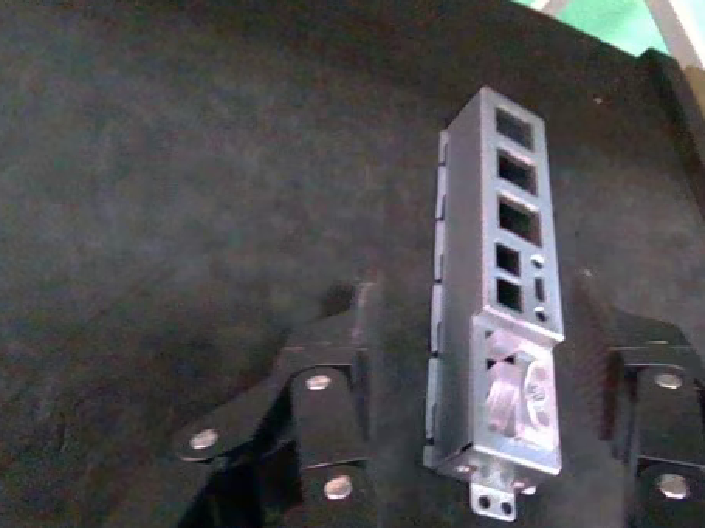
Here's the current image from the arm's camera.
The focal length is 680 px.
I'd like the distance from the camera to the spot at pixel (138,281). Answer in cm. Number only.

15.2

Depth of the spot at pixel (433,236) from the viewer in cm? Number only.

19.7

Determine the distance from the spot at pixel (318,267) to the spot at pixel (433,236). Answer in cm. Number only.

4.0

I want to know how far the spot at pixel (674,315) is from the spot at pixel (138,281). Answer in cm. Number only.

18.9

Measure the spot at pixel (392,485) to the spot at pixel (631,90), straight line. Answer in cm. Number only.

22.7

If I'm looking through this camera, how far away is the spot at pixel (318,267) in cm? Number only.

17.5

